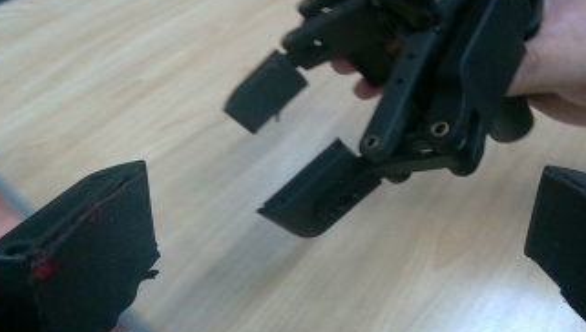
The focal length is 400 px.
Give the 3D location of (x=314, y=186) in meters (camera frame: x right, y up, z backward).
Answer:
(0.008, -0.007, -0.141)

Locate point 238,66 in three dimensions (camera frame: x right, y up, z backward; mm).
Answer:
(-50, 91, -363)

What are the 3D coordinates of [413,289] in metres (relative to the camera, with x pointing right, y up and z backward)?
(0.077, -0.078, -0.249)

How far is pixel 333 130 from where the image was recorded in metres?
0.32

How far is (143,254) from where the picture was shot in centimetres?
8.5

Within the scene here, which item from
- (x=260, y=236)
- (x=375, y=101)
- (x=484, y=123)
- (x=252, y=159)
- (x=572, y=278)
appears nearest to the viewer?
(x=572, y=278)

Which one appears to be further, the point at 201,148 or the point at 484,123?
the point at 201,148

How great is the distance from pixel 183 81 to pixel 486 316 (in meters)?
0.29

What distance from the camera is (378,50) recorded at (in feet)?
0.62

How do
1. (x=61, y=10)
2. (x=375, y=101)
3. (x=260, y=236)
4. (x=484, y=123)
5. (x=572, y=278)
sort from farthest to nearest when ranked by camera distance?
(x=61, y=10), (x=375, y=101), (x=260, y=236), (x=484, y=123), (x=572, y=278)

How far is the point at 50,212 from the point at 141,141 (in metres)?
0.26

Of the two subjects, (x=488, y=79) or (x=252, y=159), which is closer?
(x=488, y=79)

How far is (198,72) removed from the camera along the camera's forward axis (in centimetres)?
35.8

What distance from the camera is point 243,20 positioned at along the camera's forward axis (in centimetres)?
40.2

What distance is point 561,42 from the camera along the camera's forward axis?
0.15 m

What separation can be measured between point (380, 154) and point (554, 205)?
2.30 inches

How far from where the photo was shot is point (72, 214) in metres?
0.07

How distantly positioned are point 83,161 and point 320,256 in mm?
189

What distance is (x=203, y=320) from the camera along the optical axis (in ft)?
0.77

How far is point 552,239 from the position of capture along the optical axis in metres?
0.08

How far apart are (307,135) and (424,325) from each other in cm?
16.0

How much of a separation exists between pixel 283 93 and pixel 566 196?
0.14m
